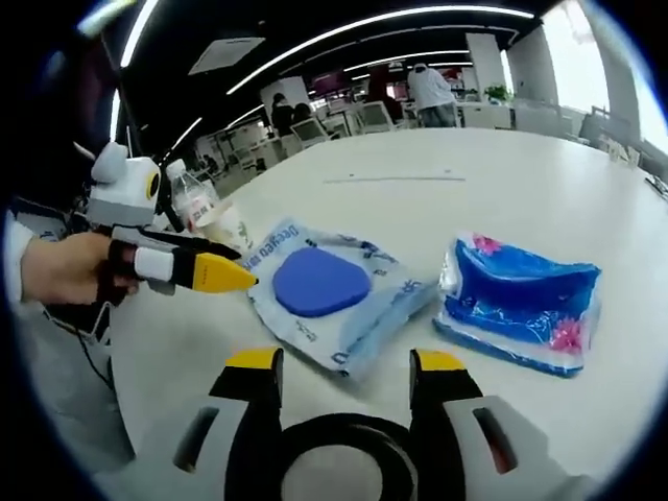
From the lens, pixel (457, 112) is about 2.084 meters away.
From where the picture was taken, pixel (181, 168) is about 0.242 meters away.
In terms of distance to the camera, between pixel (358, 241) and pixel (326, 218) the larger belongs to pixel (326, 218).
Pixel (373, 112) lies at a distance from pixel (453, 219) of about 2.506 meters.
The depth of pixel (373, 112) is 2.152 meters.
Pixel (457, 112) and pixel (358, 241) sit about 2.935 meters from each other.
